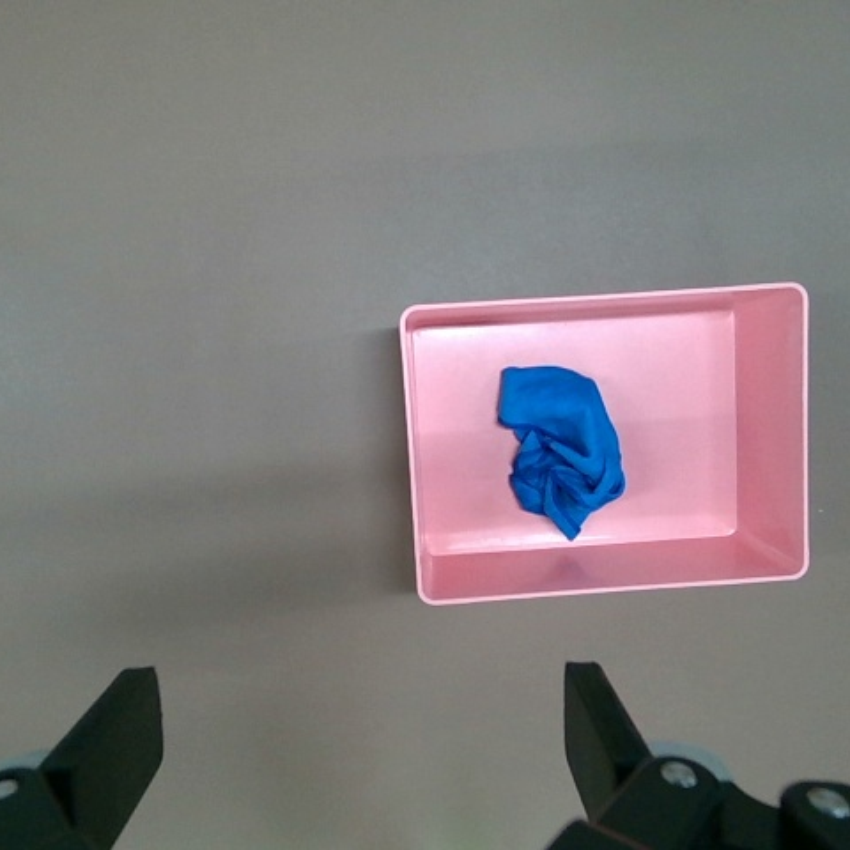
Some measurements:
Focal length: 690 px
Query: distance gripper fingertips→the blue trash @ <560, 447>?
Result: 44.2 centimeters
